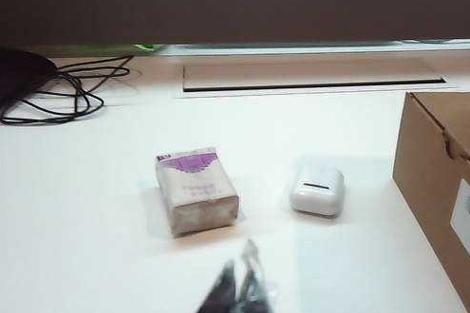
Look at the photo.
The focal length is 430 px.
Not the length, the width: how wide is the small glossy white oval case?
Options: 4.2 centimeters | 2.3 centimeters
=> 4.2 centimeters
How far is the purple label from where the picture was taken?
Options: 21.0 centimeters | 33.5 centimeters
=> 33.5 centimeters
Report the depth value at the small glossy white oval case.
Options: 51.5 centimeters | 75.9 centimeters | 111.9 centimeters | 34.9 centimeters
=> 34.9 centimeters
